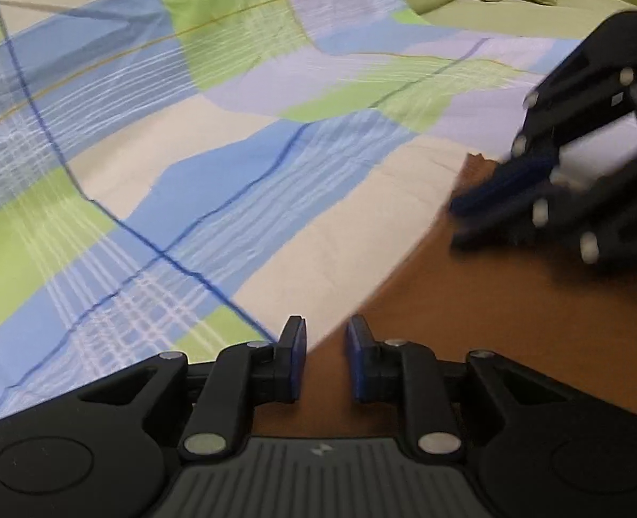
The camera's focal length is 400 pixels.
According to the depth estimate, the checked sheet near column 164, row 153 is 337 millimetres from the camera.
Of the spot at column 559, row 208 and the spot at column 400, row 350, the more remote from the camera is the spot at column 559, row 208.
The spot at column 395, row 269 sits 178 millimetres from the camera.
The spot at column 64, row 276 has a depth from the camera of 239 millimetres.
